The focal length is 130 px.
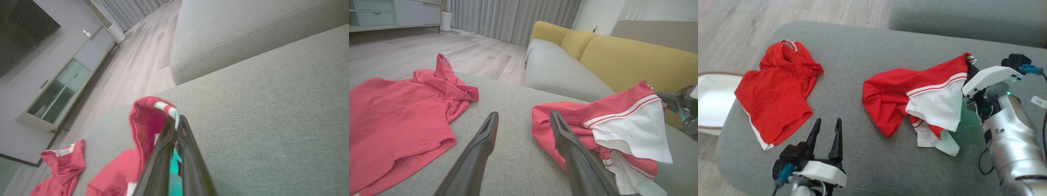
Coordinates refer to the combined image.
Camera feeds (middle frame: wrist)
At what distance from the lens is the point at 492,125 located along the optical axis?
0.291 ft

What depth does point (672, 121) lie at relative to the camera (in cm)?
67.1

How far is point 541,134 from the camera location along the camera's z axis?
0.25 metres

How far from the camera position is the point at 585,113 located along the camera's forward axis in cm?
28.5

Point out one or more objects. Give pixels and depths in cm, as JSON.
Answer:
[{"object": "garment", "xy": [594, 120], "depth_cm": 27.7}]

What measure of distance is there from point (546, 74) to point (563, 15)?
10.800 ft

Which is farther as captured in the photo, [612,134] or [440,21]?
[440,21]

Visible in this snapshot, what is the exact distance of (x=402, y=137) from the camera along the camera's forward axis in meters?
0.20

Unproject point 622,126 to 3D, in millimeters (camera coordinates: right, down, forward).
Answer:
(189, 43, 249)

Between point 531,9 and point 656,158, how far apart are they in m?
3.83

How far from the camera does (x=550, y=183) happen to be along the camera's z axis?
20.6 cm

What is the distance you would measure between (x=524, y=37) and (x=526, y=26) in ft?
0.90

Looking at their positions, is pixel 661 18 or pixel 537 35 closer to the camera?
pixel 661 18

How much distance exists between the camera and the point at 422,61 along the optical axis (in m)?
1.32

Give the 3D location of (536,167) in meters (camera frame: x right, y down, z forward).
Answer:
(0.022, 0.107, 0.222)

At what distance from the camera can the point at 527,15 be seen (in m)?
3.26

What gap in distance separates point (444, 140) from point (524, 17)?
12.417 ft

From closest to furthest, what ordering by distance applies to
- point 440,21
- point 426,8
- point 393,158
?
point 393,158, point 426,8, point 440,21
